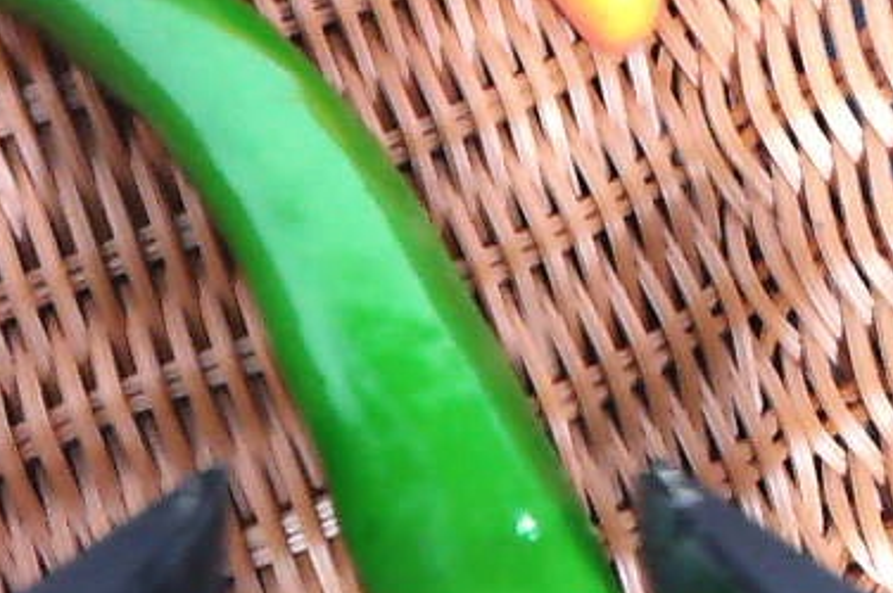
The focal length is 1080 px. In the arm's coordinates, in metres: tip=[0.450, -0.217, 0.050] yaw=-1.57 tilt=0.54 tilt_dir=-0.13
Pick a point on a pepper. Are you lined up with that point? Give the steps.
Pepper: at (350, 330)
Spot straight below the gripper: (435, 499)
Offset right in the picture ≈ -0.010 m
Offset up in the picture ≈ 0.019 m
Picture right, in the arm's axes = (cos(yaw), sin(yaw)) = (cos(-1.57), sin(-1.57)) = (0.001, -1.000)
Picture up, in the arm's axes = (-sin(yaw), cos(yaw)) = (1.000, 0.001)
Move = offset right × picture right + offset up × picture up = -0.010 × (0.001, -1.000) + 0.019 × (1.000, 0.001) = (0.019, 0.010) m
Target = tip + move = (0.450, -0.217) + (0.019, 0.010) = (0.469, -0.207) m
Length of the move = √(0.019² + 0.010²) = 0.021 m
Lined up (within 0.02 m)? 0.021 ≥ 0.02, so no
